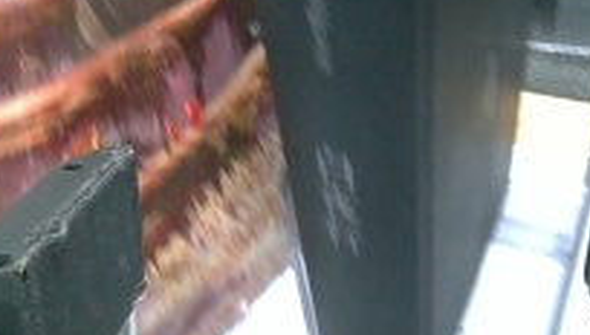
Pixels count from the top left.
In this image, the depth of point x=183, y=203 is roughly 244 millimeters.
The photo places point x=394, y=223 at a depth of 168 millimeters.
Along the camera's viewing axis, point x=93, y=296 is 84 millimeters out.
